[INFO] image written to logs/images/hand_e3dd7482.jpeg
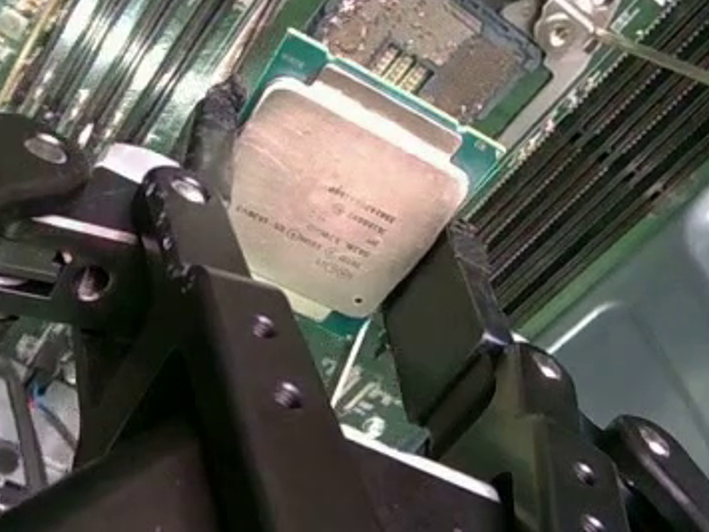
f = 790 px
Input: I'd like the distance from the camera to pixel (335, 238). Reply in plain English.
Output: Around 148 mm.
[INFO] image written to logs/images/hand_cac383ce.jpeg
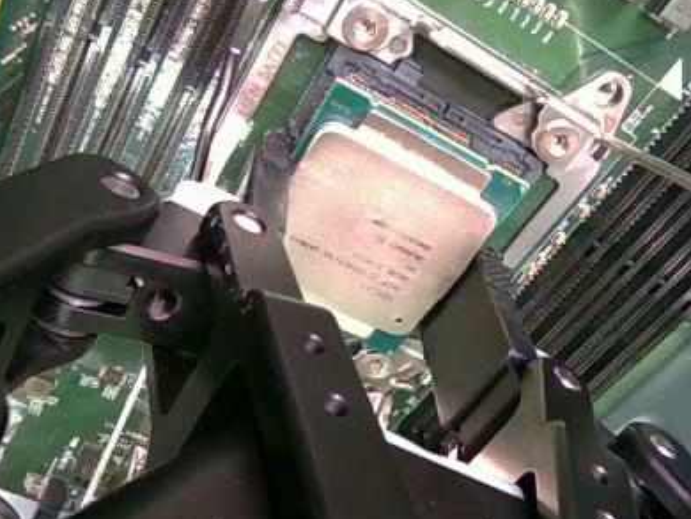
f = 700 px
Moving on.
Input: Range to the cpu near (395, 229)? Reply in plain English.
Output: 144 mm.
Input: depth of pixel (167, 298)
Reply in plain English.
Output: Close to 108 mm.
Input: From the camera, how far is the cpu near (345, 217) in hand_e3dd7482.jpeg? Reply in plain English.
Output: Estimated at 147 mm.
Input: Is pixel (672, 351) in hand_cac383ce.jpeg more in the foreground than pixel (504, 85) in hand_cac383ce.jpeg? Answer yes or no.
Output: No
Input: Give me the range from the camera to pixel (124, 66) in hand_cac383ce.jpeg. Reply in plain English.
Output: Around 139 mm.
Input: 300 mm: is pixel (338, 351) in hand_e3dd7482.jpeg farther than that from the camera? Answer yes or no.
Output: No
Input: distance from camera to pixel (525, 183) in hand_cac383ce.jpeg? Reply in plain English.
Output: That's 148 mm.
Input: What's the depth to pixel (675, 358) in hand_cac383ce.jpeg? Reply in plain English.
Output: Roughly 183 mm.
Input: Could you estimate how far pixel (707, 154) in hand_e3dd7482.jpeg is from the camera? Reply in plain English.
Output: Its depth is about 216 mm.
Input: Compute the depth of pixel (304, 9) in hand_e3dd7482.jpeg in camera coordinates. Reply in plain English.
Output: Its depth is about 187 mm.
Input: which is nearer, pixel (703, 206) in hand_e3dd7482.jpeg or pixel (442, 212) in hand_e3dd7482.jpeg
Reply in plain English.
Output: Pixel (442, 212) in hand_e3dd7482.jpeg is nearer the lens.
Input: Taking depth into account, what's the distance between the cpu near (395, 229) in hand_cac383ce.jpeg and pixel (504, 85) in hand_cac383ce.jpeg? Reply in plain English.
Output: Somewhere around 37 mm.
